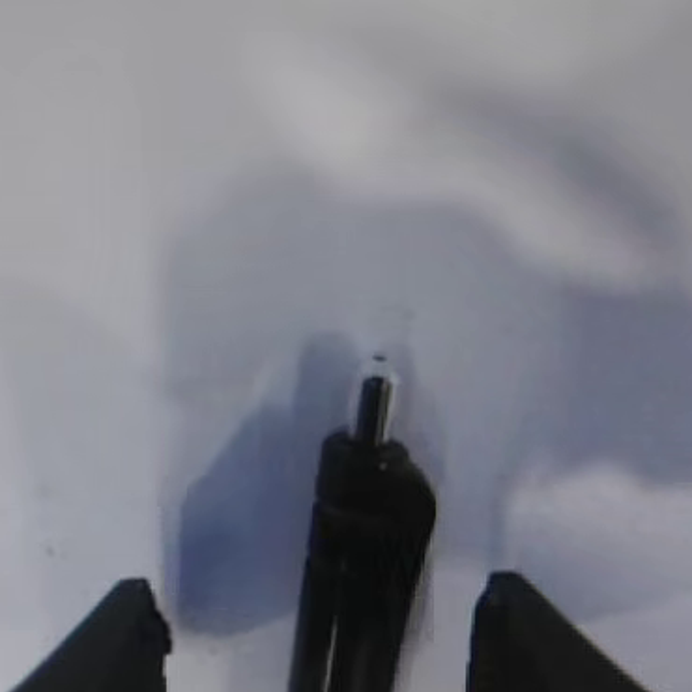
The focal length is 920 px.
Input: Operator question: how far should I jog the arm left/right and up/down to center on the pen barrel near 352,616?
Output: Roughly 0.6 cm to the right and 0.1 cm down.
